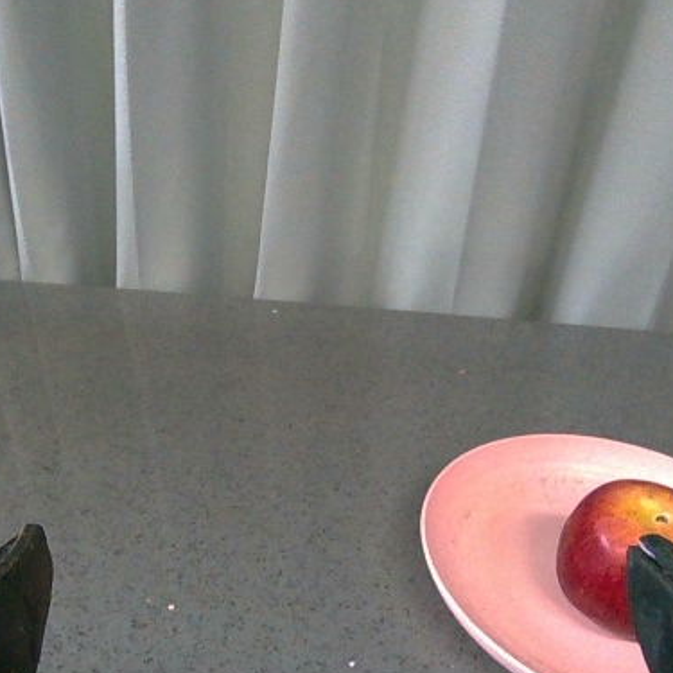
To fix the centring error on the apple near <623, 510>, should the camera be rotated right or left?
Right.
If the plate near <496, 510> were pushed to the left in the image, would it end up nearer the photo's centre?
Yes.
